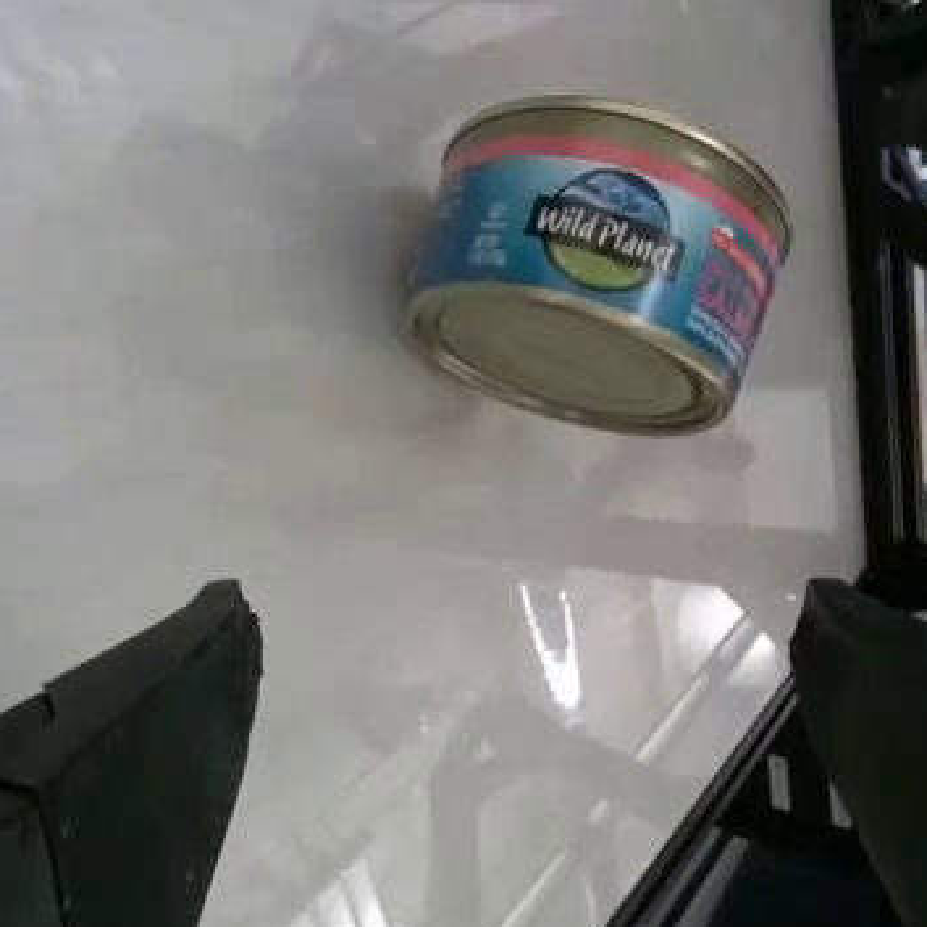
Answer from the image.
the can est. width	78 millimeters
